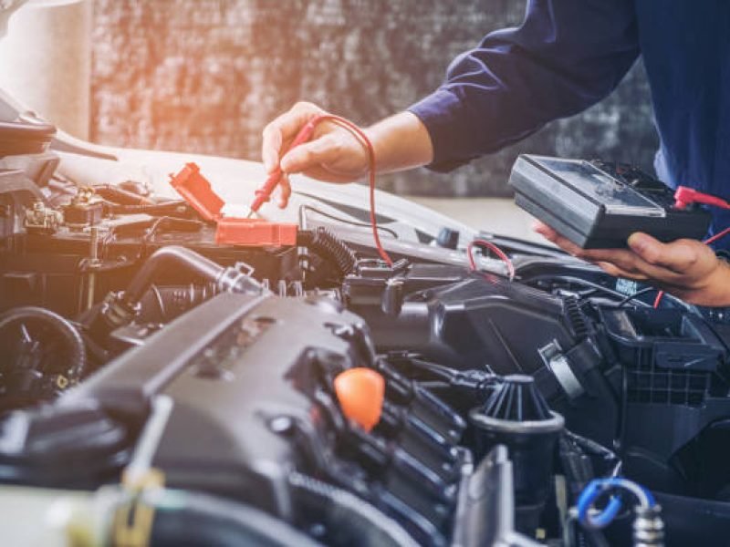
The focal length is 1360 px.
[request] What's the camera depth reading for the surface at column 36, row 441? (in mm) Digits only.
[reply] 703
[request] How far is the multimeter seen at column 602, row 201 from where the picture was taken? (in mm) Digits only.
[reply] 1031
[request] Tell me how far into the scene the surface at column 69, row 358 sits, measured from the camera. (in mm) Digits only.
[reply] 940
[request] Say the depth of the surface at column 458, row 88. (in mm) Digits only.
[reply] 1301
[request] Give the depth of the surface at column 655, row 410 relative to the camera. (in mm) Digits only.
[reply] 1031
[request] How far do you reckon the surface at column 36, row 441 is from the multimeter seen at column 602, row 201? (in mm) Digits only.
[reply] 500
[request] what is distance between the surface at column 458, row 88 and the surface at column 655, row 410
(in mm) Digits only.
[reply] 411
